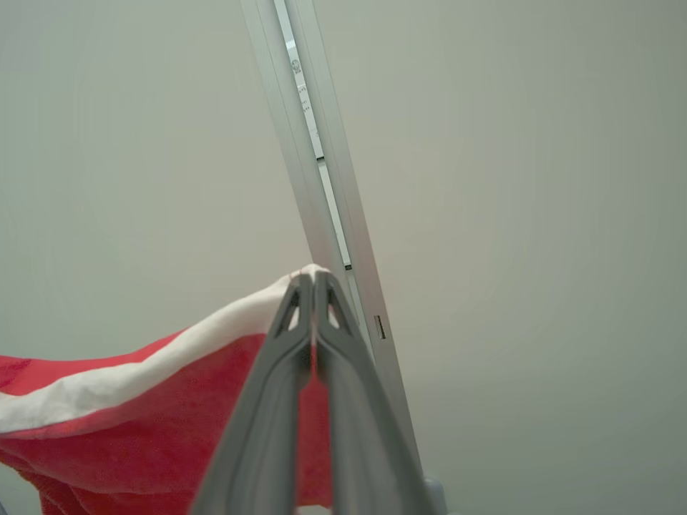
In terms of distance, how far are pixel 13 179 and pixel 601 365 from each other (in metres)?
0.80

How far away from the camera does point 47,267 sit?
467mm

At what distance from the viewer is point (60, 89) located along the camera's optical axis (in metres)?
0.40

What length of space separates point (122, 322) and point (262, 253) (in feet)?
0.80

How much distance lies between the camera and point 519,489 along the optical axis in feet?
1.61

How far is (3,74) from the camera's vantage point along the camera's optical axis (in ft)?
1.33

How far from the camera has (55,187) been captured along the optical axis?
0.43 meters

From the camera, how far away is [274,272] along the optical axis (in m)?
0.42

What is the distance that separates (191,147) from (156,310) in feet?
0.73

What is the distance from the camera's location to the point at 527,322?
0.43 meters

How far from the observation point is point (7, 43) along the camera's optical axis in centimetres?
39.8

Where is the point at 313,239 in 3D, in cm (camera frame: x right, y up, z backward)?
(-3.8, 2.2, -42.8)

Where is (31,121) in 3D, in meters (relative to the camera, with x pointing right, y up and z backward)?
(-0.417, 0.183, -0.414)

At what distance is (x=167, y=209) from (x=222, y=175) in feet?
0.28

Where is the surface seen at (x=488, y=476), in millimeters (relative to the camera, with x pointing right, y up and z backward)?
(194, -295, -495)

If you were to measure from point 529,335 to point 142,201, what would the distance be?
19.61 inches

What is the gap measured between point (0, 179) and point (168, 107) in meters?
0.29

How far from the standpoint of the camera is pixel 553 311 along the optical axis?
0.43 meters
